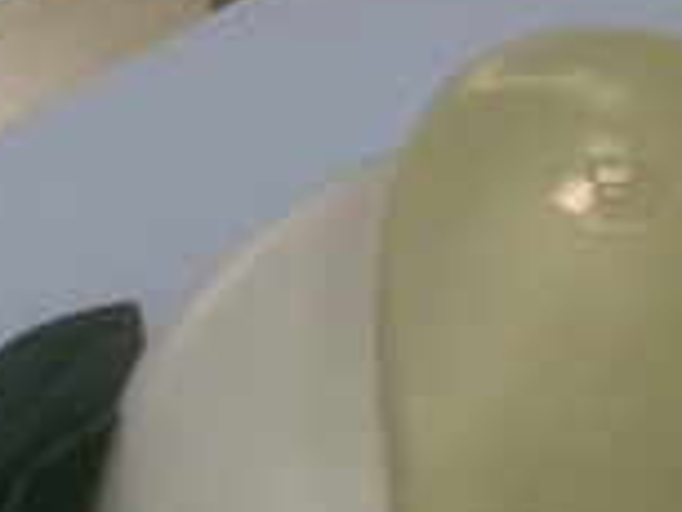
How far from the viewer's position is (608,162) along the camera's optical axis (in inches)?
2.76

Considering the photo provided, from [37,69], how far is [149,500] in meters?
0.32

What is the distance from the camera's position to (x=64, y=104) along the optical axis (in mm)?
305

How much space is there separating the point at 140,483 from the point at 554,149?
1.53 inches

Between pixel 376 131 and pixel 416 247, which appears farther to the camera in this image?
pixel 376 131

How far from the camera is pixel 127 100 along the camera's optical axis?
305mm

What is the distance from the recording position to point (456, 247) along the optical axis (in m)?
0.07

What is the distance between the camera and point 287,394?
0.07 m

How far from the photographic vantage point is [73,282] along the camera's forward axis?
9.99 inches

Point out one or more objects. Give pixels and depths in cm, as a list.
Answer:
- yellow-green flip cap (599, 345): 6.2 cm

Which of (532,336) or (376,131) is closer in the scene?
(532,336)

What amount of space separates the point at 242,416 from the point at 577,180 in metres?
0.03

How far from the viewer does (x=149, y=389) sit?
0.253 feet

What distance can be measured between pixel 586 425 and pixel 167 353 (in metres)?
0.04

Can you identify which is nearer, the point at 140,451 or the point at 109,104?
the point at 140,451

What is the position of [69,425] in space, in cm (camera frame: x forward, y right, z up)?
(7.7, -2.1, -1.3)

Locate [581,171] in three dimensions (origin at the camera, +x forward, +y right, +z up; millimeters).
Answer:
(70, 18, 6)

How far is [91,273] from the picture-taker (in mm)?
255
